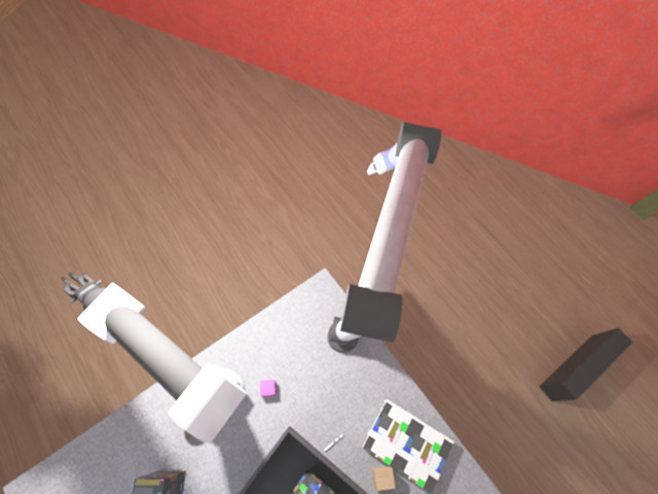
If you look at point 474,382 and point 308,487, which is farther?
point 474,382

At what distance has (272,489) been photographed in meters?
1.147

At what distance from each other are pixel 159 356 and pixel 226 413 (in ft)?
0.622

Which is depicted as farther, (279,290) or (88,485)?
(279,290)

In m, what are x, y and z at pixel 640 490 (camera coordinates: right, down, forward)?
(1.493, 1.167, 1.929)

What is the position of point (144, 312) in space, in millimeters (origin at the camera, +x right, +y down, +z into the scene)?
(-979, 346, 2133)

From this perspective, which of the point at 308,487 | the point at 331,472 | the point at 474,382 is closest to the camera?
the point at 308,487

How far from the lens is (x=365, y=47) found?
2.367m

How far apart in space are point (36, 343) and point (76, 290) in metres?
1.384

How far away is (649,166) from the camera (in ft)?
7.497

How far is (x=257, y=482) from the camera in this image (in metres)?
1.152

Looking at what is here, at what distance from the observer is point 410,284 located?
2278 millimetres

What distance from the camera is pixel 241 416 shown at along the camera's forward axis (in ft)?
4.003

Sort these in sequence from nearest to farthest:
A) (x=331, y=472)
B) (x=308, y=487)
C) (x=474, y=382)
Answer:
(x=308, y=487) → (x=331, y=472) → (x=474, y=382)

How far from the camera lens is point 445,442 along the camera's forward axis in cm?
119.5

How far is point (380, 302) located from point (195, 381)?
39.3 cm

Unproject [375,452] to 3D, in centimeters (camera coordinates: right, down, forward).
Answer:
(13.7, 59.9, 117.4)

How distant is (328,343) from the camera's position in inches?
51.84

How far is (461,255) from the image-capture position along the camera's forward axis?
2.366 metres

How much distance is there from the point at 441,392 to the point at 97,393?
1712mm

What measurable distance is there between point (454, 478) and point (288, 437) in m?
0.506

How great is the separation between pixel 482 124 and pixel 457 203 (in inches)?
20.33
